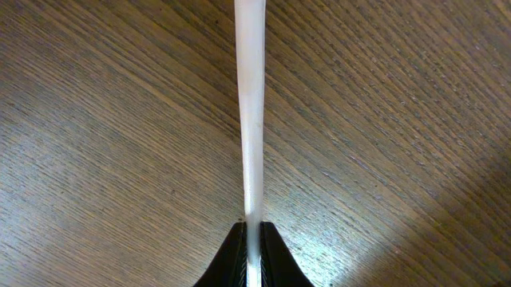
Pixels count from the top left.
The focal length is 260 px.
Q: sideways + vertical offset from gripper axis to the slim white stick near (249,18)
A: 0.002 m left; 0.072 m up.
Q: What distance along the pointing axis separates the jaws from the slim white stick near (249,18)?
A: Around 0.037 m.
